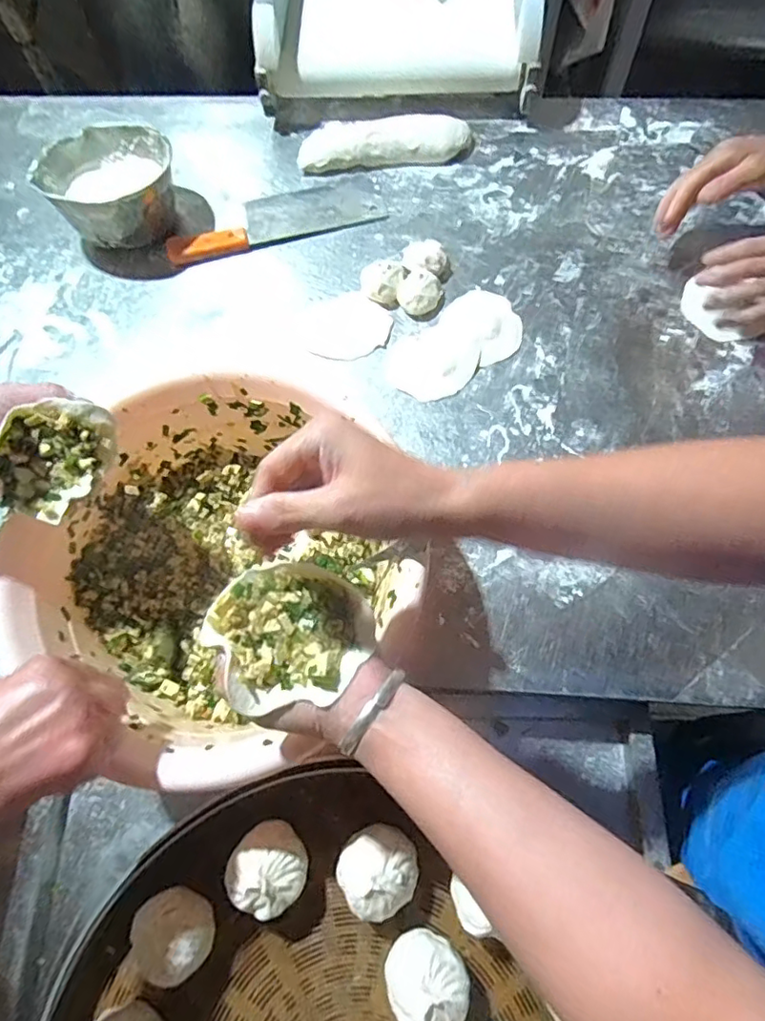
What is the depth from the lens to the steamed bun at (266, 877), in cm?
47.4
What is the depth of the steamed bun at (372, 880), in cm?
47.3
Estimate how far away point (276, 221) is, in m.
0.720
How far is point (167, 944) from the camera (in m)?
0.435
